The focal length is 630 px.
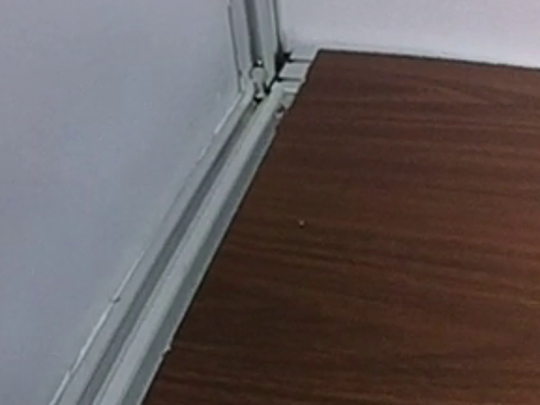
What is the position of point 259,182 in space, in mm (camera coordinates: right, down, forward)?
(-5, -10, 334)

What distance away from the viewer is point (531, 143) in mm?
335

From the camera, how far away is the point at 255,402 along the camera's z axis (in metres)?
0.227

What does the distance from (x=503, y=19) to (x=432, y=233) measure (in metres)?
0.219

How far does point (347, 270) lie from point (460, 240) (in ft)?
0.182

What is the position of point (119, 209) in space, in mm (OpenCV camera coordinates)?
(-78, 3, 318)

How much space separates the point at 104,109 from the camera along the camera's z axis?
30.0 cm

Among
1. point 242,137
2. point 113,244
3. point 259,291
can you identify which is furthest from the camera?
point 242,137

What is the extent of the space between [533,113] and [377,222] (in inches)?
5.58

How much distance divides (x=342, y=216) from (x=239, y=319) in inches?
3.06

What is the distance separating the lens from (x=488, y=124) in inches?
13.93

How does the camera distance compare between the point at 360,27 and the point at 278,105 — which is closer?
the point at 278,105

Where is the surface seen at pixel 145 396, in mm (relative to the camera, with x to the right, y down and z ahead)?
(-49, 75, 234)

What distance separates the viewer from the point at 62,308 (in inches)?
10.89

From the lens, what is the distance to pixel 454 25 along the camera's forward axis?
17.24 inches

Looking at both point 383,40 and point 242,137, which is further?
point 383,40

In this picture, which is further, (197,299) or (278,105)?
(278,105)

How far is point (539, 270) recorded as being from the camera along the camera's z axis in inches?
10.30

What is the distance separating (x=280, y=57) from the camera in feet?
1.615

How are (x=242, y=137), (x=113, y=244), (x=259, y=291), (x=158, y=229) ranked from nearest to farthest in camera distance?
(x=259, y=291)
(x=113, y=244)
(x=158, y=229)
(x=242, y=137)

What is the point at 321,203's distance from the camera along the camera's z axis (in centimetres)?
31.4

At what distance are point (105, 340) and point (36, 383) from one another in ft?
0.129

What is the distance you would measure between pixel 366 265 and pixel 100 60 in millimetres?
159
